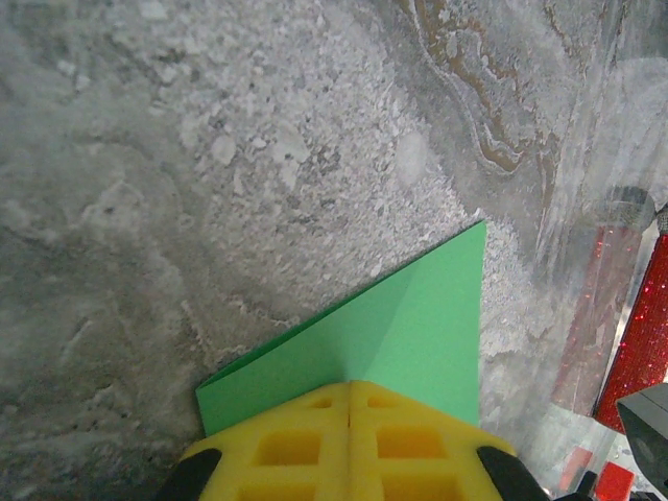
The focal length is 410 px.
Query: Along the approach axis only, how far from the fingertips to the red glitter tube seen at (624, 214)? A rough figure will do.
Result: Close to 20 cm.
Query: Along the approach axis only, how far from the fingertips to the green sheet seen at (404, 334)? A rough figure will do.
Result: Close to 2 cm.
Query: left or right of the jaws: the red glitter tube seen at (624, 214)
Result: The red glitter tube seen at (624, 214)? right.
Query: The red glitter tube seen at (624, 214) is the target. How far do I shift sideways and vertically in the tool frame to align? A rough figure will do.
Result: Move the gripper 20 cm to the right and 3 cm down.
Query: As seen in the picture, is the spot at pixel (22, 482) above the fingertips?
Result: No.
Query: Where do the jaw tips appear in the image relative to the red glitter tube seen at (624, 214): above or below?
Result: In the image, the jaw tips are below the red glitter tube seen at (624, 214).
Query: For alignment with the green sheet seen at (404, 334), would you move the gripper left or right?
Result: Should be right.
